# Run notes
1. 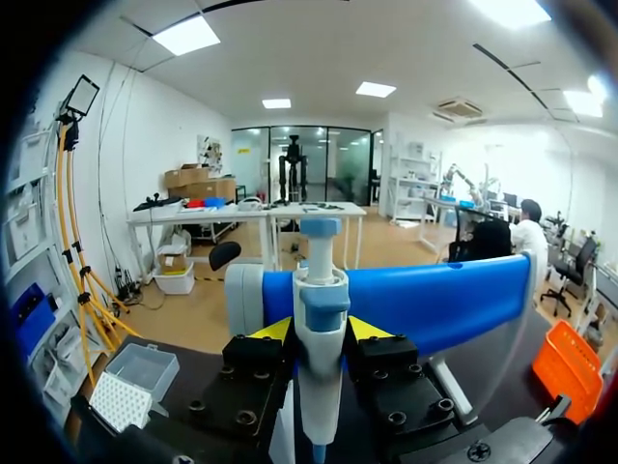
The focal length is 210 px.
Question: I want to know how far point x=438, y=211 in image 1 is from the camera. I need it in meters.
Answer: 4.28 metres

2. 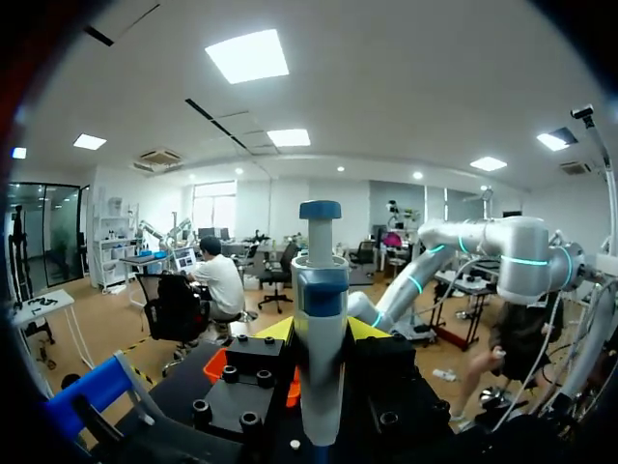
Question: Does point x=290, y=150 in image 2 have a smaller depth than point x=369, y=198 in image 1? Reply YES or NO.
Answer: YES

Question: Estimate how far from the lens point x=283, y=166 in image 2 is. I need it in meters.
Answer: 4.21 metres

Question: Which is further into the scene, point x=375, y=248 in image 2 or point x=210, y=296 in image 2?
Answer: point x=375, y=248 in image 2

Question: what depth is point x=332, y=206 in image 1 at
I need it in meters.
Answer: 1.82 metres

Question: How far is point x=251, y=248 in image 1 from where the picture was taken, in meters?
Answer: 2.77 metres

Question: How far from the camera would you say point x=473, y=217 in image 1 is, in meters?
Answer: 1.03 metres

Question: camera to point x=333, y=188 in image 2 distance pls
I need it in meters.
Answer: 5.21 metres

